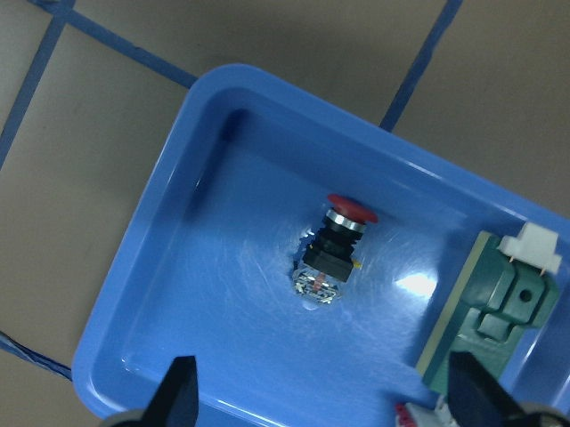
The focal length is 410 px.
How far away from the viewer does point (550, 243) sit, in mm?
272 mm
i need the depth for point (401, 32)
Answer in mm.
291 mm
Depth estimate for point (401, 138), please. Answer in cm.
27.0 cm
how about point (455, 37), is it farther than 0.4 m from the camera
no
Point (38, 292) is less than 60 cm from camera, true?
yes
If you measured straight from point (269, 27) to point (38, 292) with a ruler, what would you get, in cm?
25.5 cm
